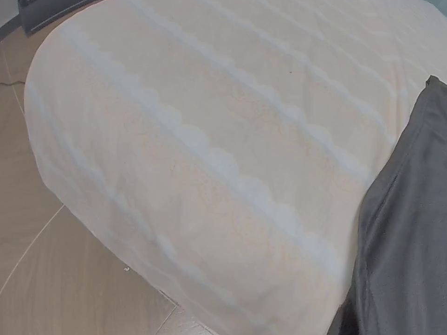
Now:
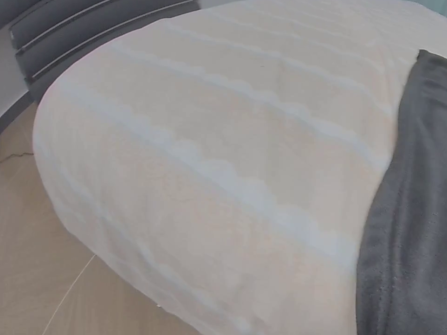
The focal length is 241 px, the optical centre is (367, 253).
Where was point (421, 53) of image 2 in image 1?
[431, 79]
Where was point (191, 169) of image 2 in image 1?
[227, 182]
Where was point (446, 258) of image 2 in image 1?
[423, 288]
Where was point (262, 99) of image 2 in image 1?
[291, 115]
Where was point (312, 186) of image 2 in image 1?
[332, 218]
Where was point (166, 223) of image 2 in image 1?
[201, 231]
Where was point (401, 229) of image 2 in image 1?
[396, 265]
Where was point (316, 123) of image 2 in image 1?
[337, 152]
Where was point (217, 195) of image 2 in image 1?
[254, 214]
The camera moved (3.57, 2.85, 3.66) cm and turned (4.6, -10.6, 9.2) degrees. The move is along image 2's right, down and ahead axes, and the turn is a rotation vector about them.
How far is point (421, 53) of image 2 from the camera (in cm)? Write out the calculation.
In image 1: (431, 79)
Lens distortion: too large to triangulate
Depth by eye ≈ 27.5 cm
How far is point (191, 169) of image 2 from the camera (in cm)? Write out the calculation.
In image 1: (227, 182)
Lens distortion: too large to triangulate
Depth by eye ≈ 11.6 cm
